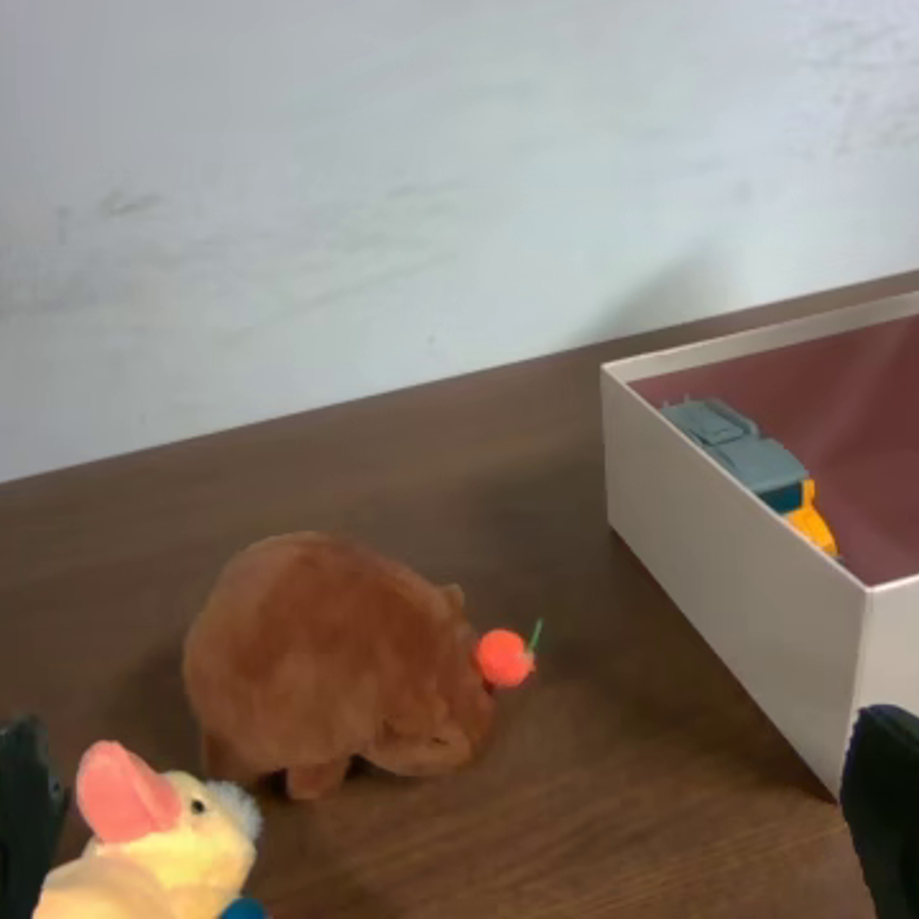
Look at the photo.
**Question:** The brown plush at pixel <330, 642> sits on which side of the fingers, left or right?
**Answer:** left

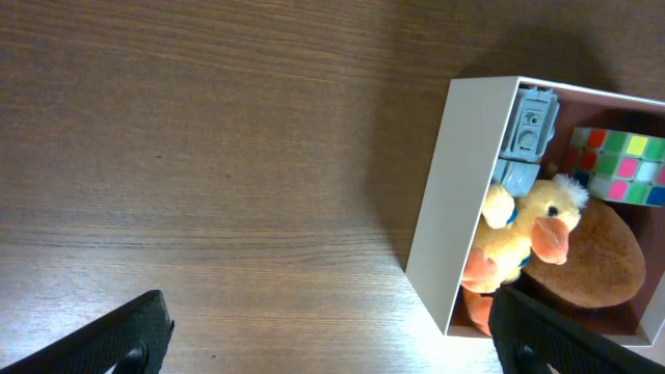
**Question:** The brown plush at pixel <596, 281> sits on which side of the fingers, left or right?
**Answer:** right

